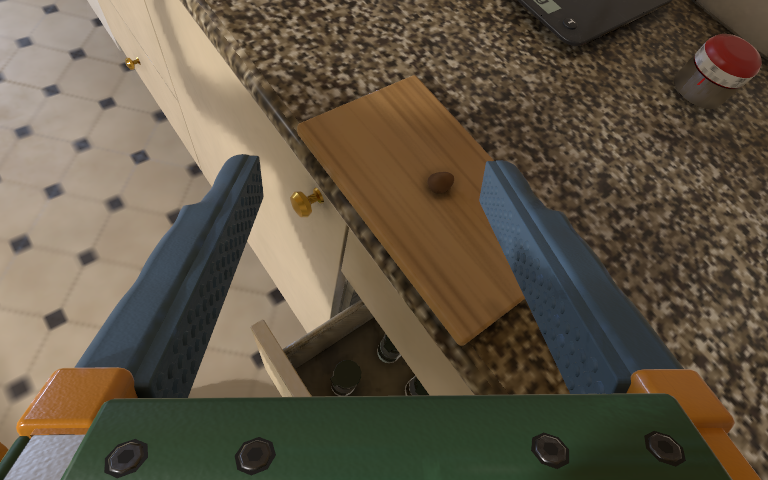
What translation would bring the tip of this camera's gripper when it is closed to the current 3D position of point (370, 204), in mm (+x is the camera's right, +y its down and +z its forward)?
(-8, -7, 212)

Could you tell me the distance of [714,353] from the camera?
15.05 inches

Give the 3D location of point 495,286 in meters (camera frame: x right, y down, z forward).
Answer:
(0.089, 0.037, 0.362)

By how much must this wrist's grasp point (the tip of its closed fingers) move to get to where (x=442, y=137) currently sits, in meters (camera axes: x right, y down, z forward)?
(0.059, -0.074, 0.258)

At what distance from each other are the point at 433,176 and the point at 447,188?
0.053 ft

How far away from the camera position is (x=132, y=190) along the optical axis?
53.53 inches

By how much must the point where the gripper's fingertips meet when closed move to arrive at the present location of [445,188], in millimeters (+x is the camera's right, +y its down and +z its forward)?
(56, -21, 218)

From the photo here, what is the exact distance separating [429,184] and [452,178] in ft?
0.068

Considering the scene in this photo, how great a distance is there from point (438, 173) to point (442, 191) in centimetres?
1.6

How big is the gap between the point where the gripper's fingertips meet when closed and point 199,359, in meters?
0.091

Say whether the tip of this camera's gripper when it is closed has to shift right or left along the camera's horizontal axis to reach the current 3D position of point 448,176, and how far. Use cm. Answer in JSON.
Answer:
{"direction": "right", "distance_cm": 5.9}

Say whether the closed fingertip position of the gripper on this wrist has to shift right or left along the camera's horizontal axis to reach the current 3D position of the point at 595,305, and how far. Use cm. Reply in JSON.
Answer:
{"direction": "right", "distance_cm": 4.9}

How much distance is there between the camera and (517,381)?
344mm

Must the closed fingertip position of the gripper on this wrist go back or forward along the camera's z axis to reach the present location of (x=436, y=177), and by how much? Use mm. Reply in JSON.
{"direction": "forward", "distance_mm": 214}

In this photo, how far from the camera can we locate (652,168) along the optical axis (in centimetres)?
47.0

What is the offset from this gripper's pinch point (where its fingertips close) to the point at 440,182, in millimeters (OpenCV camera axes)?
(51, -26, 213)

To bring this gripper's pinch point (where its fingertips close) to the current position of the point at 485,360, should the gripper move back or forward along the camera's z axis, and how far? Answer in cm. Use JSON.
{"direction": "forward", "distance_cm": 18.1}

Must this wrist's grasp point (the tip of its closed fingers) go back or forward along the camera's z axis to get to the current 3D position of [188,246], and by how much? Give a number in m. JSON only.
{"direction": "back", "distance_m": 0.058}

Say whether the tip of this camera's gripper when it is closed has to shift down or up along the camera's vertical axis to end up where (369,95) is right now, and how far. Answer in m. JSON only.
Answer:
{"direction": "up", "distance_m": 0.116}

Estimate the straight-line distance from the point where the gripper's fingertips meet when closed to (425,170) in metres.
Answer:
0.244
